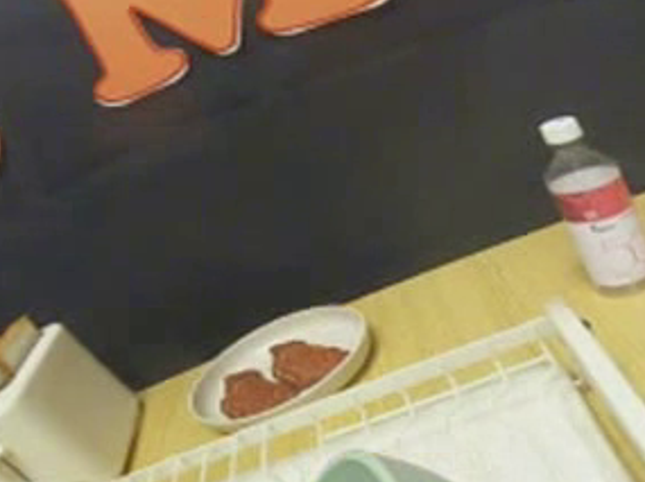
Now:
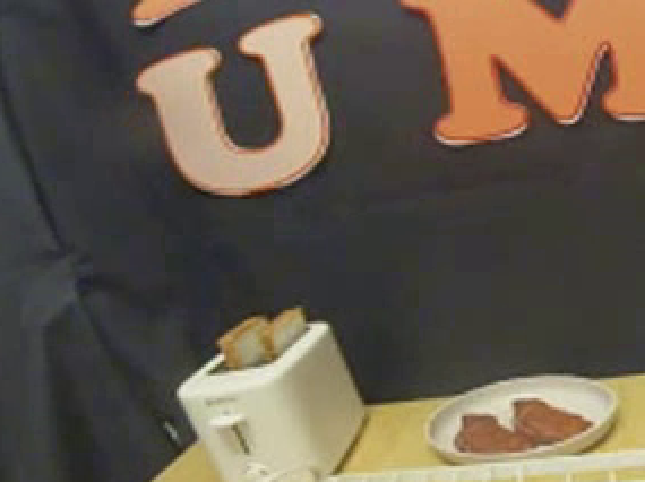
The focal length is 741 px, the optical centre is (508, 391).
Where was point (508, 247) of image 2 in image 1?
[212, 195]
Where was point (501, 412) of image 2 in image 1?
[260, 364]
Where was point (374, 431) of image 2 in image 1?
[150, 416]
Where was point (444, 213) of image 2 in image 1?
[141, 175]
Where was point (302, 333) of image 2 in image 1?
[34, 343]
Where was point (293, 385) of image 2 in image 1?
[37, 401]
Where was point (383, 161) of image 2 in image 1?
[57, 142]
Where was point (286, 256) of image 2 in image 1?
[11, 263]
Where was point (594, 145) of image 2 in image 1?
[265, 69]
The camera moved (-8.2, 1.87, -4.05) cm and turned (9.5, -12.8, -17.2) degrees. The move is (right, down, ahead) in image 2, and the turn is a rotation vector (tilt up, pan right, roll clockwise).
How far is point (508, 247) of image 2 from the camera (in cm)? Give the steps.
In image 1: (212, 195)
Lens distortion: too large to triangulate
Depth ≈ 86.5 cm
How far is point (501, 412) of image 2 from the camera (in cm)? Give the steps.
In image 1: (260, 364)
Lens distortion: too large to triangulate
Depth ≈ 79.6 cm
